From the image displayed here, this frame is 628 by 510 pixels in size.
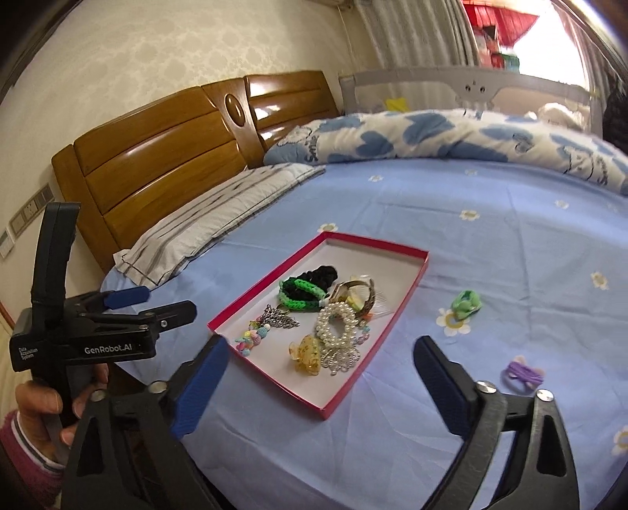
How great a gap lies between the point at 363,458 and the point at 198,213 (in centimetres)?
72.4

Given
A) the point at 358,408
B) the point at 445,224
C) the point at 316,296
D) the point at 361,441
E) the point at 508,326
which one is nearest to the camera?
the point at 361,441

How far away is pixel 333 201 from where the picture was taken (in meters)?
0.64

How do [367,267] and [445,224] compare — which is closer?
[367,267]

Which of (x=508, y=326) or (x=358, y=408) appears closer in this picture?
(x=358, y=408)

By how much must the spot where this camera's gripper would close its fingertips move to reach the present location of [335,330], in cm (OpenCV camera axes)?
(2.0, 4.1, 17.1)

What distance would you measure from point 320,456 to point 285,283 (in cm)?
24.1

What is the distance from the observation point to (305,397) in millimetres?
230

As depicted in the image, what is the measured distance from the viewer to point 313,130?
3.253ft

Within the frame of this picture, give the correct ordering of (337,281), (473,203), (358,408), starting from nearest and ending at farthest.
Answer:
(358,408) → (337,281) → (473,203)

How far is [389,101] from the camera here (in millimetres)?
1339

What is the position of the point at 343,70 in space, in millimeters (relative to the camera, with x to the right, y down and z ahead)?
(203, -1699, 1539)

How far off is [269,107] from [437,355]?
4.647ft

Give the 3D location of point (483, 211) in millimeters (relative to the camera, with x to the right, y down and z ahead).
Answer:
(367, -131, 440)

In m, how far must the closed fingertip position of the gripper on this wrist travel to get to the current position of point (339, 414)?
0.13

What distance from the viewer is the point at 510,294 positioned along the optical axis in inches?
10.46

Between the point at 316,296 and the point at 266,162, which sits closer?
the point at 316,296

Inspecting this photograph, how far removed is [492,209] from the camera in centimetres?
43.9

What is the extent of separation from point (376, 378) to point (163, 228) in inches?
28.86

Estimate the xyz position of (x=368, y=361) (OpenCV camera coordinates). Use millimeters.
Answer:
(52, 98, 242)

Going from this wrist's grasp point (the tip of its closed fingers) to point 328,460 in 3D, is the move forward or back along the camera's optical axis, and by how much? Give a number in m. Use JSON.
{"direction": "forward", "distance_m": 0.039}

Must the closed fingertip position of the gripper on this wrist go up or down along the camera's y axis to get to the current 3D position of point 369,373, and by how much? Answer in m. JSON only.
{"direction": "down", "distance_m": 0.075}

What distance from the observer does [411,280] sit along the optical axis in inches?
13.57

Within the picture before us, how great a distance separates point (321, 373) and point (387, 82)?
1.78 meters

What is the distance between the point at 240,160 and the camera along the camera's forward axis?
40.76 inches

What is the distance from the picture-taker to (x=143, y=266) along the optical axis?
0.53 metres

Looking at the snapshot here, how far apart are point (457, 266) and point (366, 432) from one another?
0.923 ft
